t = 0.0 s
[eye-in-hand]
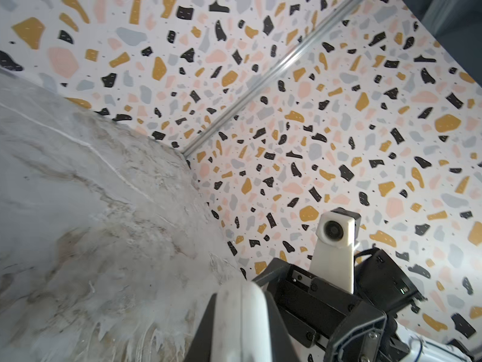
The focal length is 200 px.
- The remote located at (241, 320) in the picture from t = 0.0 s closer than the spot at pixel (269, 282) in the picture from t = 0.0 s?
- yes
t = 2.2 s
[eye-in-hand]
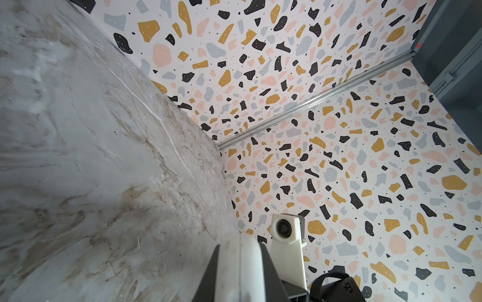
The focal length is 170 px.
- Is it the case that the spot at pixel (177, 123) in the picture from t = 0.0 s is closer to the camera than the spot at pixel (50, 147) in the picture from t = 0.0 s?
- no
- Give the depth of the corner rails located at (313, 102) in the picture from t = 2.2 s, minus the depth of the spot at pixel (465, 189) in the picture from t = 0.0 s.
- 190 millimeters
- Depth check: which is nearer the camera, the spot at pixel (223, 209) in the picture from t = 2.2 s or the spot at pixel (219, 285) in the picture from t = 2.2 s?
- the spot at pixel (219, 285) in the picture from t = 2.2 s
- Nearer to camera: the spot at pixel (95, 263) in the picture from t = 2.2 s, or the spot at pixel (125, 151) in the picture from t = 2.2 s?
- the spot at pixel (95, 263) in the picture from t = 2.2 s
